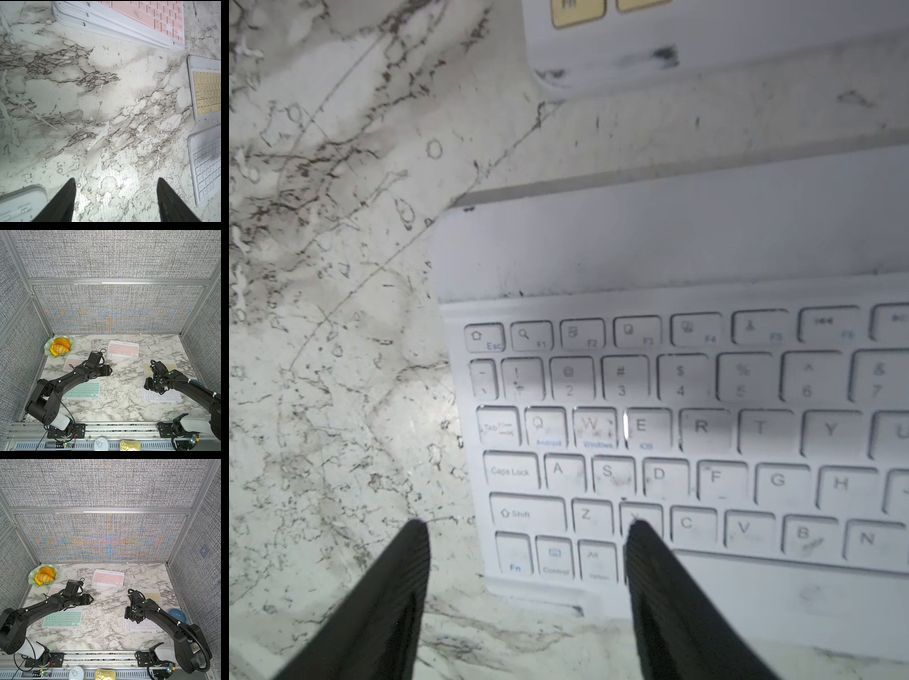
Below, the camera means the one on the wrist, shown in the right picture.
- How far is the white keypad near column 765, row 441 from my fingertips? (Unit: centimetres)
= 8.0
